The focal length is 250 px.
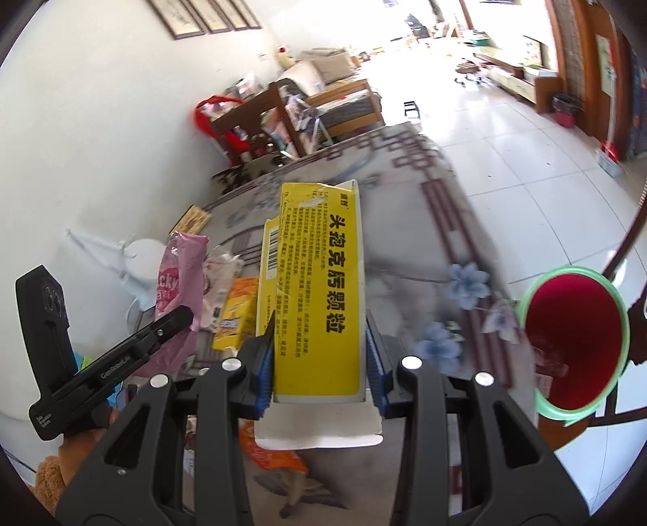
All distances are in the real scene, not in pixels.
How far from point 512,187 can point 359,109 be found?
1.364 metres

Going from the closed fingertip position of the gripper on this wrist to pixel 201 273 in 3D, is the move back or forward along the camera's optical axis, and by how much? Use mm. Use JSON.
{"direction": "forward", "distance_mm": 77}

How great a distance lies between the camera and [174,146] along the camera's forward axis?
2.945ft

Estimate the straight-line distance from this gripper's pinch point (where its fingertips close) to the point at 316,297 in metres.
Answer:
0.031

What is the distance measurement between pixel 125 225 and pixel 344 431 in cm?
89.8

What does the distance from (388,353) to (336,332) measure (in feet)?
0.078

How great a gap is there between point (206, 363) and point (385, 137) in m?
0.625

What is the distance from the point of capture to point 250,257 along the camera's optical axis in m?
0.502

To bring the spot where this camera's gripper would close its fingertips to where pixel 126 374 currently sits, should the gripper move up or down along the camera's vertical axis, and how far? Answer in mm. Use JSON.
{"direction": "down", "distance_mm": 36}

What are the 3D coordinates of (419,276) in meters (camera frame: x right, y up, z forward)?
(0.128, -0.030, 0.309)

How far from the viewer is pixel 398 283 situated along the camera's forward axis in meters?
0.317

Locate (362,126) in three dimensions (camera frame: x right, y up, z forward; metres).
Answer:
(0.366, 1.143, 2.019)

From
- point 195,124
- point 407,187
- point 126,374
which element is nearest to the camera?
point 126,374

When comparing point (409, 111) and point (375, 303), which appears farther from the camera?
point (409, 111)

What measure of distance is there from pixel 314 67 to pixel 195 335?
3514 millimetres

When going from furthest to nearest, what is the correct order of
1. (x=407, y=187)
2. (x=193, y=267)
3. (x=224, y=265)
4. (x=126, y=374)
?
(x=224, y=265), (x=407, y=187), (x=193, y=267), (x=126, y=374)

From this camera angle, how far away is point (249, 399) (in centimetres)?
6.7

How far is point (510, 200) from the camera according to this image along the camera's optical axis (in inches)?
42.17

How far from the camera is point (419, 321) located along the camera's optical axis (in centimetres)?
27.4

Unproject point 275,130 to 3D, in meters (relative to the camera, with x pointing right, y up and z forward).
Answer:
(-0.212, 0.572, 1.039)

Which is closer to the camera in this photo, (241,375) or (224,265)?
(241,375)

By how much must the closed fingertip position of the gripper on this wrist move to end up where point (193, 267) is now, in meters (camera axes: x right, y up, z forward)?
(-0.114, 0.024, 0.071)

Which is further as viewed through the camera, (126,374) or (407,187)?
(407,187)

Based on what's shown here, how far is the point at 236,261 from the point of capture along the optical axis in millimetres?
472

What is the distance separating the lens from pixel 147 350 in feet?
0.431

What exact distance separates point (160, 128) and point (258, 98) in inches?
18.06

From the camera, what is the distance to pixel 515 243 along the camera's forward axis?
36.92 inches
